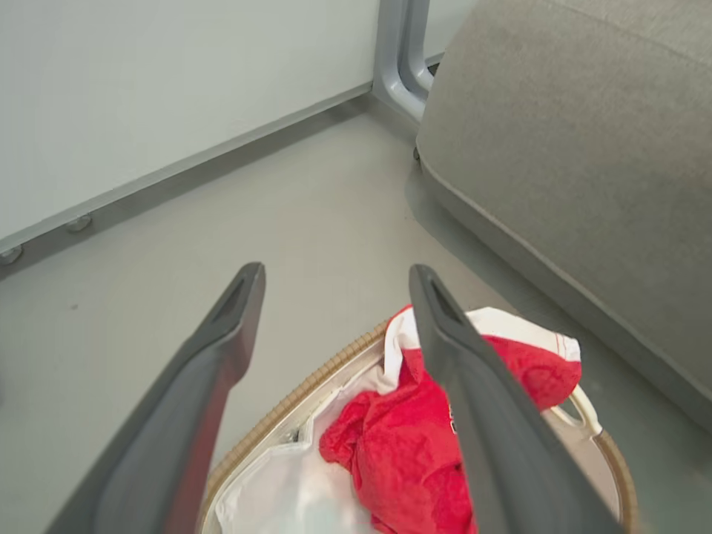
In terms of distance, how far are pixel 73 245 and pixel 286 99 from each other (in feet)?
1.408

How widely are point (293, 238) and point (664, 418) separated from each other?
22.46 inches

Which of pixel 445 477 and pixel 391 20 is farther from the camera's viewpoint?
pixel 391 20

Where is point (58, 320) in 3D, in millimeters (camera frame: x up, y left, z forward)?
(-75, 427, 473)

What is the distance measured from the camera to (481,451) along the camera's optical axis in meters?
0.073

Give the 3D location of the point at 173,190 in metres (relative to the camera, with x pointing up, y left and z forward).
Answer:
(0.137, 0.322, 0.619)

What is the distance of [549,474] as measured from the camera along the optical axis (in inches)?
2.51

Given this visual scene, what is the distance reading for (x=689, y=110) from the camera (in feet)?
0.945

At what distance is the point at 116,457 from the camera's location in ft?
0.184

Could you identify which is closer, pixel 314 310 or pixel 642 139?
pixel 642 139

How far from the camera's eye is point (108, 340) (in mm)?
463

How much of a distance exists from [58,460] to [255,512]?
294 millimetres

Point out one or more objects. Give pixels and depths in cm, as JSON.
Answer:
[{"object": "garment", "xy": [400, 452], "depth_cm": 30.9}]

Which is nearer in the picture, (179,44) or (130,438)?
(130,438)

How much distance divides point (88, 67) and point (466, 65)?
1.416 feet

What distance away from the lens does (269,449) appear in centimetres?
29.3

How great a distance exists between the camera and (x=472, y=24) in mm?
393

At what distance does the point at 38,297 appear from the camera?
1.604ft
